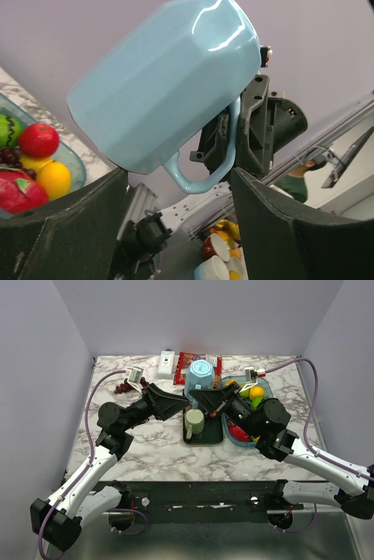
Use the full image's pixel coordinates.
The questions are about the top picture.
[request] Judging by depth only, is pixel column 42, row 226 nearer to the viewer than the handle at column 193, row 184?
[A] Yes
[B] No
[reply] [A] Yes
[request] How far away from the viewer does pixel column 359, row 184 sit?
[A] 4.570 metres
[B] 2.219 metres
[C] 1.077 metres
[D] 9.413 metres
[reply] [B] 2.219 metres
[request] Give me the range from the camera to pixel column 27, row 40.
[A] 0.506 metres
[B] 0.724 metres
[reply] [B] 0.724 metres
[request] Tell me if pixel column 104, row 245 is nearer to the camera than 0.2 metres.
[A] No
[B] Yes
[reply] [B] Yes
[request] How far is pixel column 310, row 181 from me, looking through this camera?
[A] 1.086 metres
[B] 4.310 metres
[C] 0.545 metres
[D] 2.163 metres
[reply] [D] 2.163 metres
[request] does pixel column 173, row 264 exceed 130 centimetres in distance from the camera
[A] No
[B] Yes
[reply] [A] No
